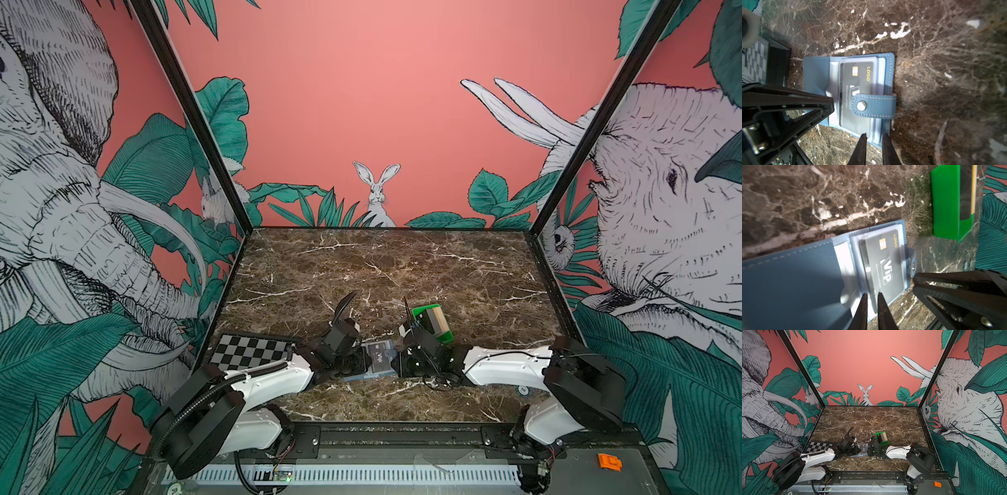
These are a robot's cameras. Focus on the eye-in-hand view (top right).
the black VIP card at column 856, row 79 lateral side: Left.
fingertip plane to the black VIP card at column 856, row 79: 0.05 m.
